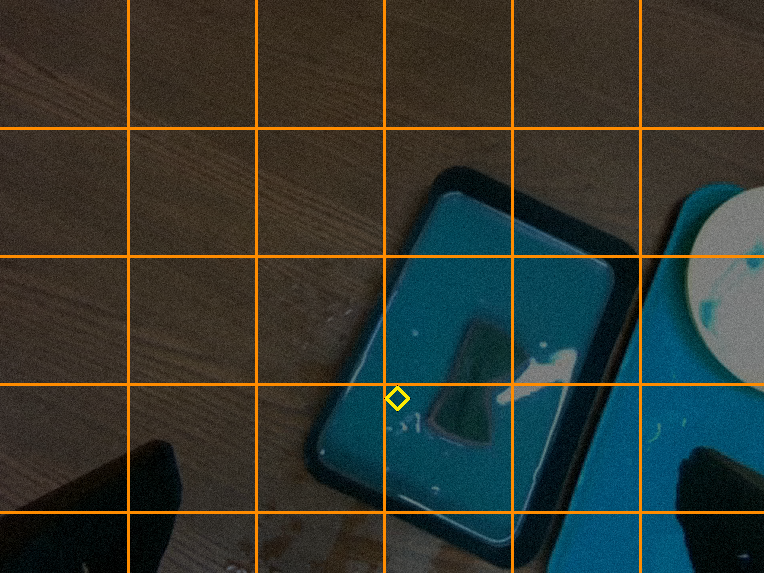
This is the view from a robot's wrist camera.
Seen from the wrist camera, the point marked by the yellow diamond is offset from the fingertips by 26 millimetres left.
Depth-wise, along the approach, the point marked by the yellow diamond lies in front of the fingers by 262 millimetres.
